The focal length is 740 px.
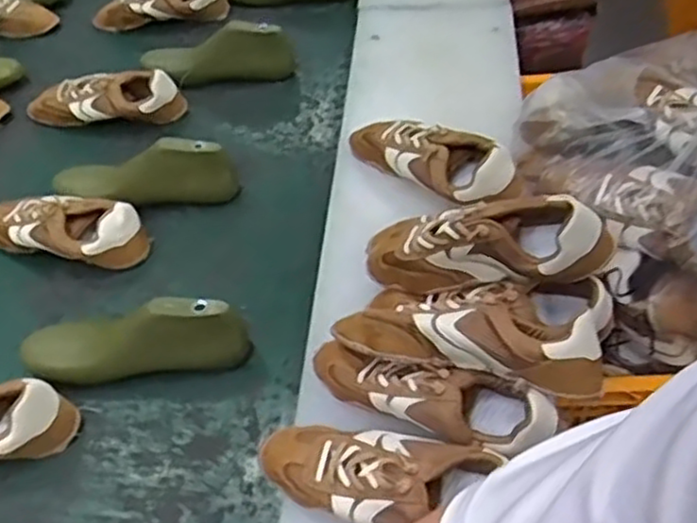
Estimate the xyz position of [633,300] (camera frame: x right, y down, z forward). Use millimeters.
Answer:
(307, 42, 799)

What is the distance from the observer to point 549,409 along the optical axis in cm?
62.6

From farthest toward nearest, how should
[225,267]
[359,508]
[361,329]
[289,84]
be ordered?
[289,84], [225,267], [361,329], [359,508]

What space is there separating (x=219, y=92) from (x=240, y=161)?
19.1 cm

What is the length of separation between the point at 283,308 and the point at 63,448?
0.275m

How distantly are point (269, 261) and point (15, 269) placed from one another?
0.314 meters

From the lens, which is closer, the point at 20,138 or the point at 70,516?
the point at 70,516

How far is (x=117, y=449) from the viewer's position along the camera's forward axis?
0.743m

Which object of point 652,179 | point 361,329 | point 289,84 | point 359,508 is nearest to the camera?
point 359,508

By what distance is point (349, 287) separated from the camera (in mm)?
825

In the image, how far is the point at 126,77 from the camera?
107.6cm

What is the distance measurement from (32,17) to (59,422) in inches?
33.96

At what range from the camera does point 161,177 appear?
0.967 m

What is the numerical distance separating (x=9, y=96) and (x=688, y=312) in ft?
3.477

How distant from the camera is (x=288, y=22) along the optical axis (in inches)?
49.58

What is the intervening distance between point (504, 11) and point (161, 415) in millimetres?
803

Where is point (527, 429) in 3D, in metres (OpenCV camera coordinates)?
(0.145, 0.135, 0.598)

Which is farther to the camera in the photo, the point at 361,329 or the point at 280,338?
the point at 280,338

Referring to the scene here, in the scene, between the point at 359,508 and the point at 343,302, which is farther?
the point at 343,302

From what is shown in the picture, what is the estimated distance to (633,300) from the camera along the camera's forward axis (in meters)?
0.799

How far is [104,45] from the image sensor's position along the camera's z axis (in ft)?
4.261

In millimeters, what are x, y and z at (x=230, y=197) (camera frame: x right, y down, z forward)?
(-156, -84, 980)

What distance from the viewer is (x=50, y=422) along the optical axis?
72.3cm
